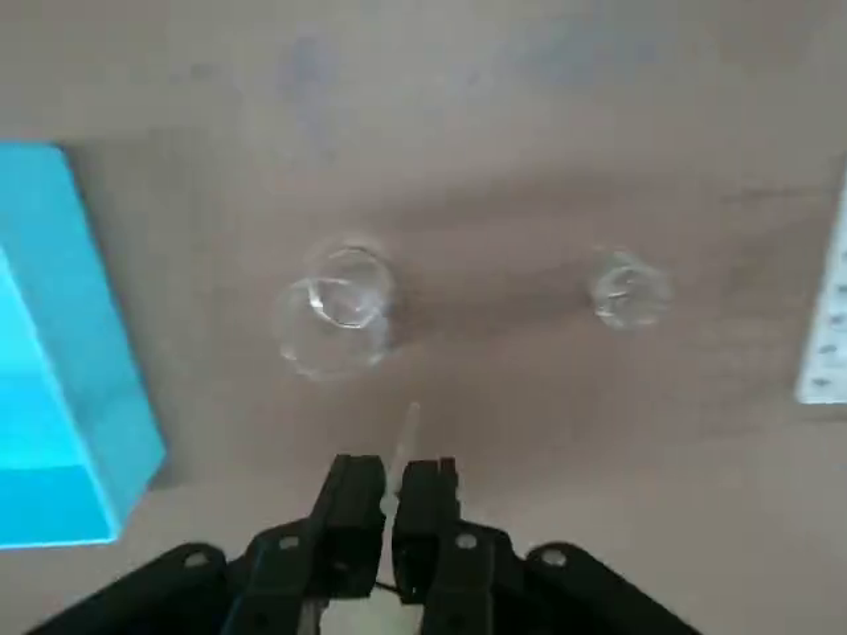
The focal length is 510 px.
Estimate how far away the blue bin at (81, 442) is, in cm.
42.9
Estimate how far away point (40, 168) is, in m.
0.380
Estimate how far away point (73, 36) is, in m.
0.376
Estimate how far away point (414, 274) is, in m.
0.436
